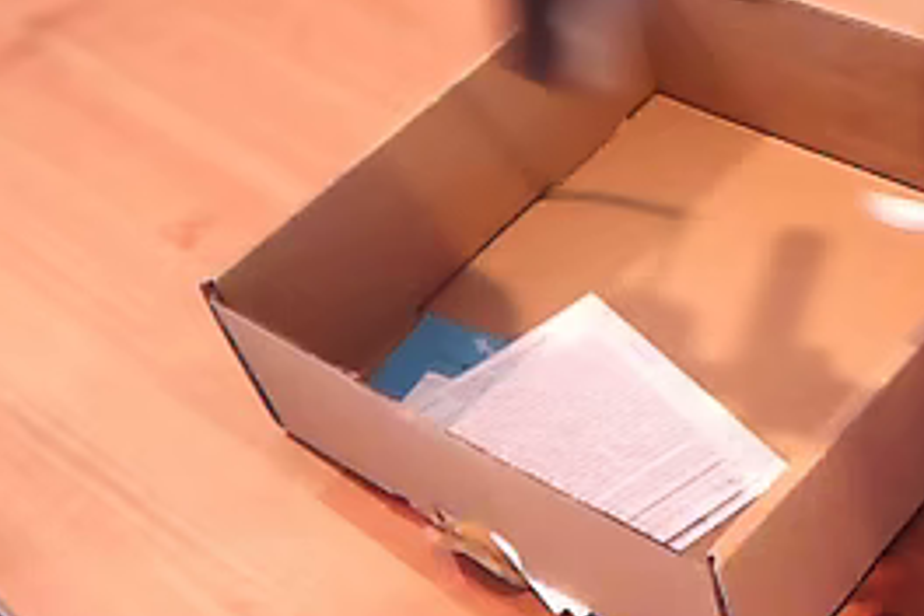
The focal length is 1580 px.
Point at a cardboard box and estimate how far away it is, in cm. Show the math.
Location: (694, 194)
Endpoints: (456, 531), (866, 25)
Size in the image = sqrt((866 - 456)^2 + (531 - 25)^2) = 651 px
Actual size ≈ 21.0 cm
Depth = focal length * actual size / size in the image = 1580 * 21.0 / 651 = 51.0 cm
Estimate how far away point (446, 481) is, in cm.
44.5
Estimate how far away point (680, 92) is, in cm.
59.2
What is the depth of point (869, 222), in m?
0.54
